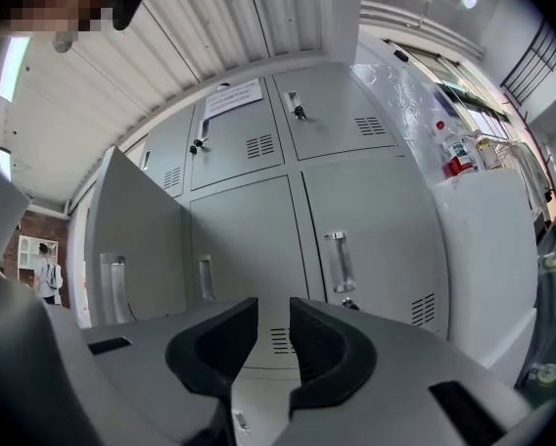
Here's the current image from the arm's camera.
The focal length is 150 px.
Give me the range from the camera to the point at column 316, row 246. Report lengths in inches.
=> 11.1 inches.
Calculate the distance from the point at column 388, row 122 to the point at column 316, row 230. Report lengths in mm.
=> They're about 366 millimetres apart.
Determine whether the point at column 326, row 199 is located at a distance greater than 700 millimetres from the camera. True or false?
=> False
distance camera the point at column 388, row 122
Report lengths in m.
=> That's 0.303 metres.
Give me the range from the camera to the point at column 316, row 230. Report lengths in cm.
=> 28.6 centimetres from the camera.
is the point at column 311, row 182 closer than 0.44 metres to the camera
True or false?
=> True
